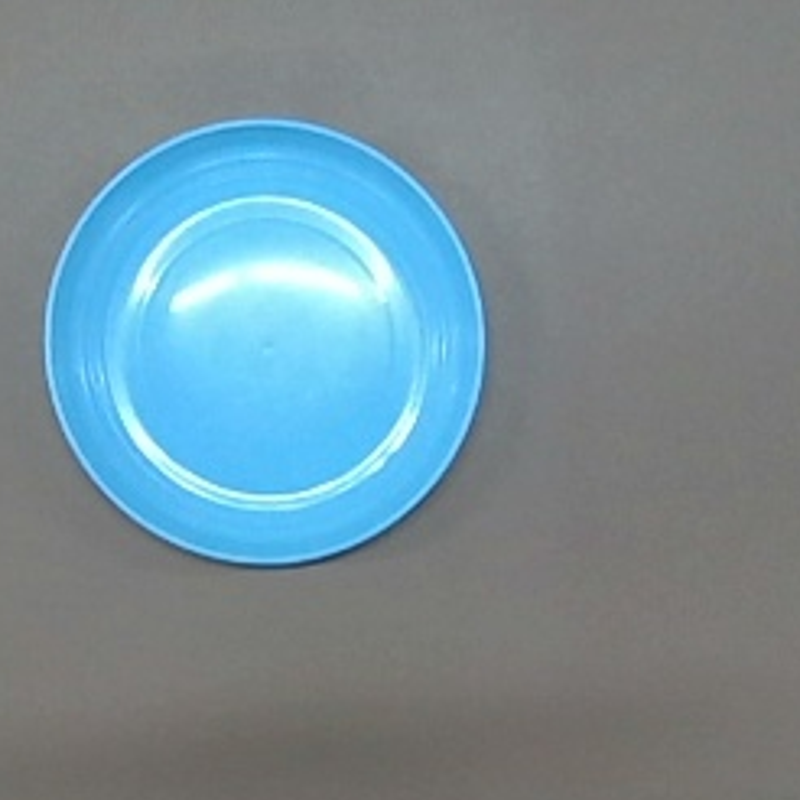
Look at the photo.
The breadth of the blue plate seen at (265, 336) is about 20 centimetres.
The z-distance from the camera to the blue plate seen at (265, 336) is 58 centimetres.
